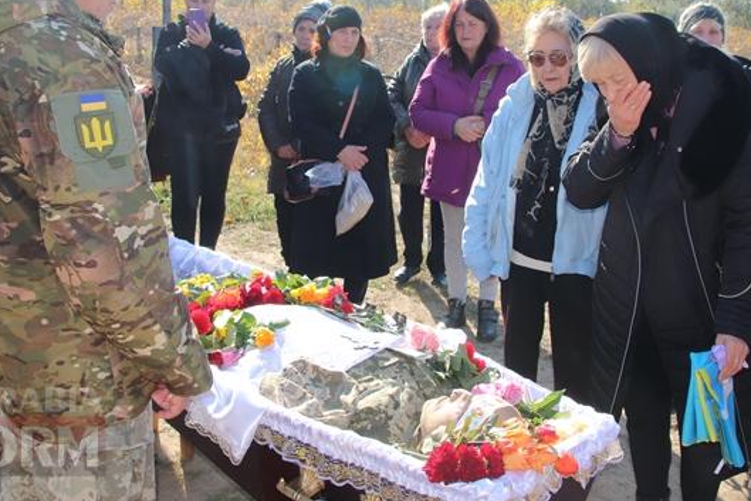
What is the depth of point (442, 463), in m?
2.10
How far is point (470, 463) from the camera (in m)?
2.11
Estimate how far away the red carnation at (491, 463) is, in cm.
215.8
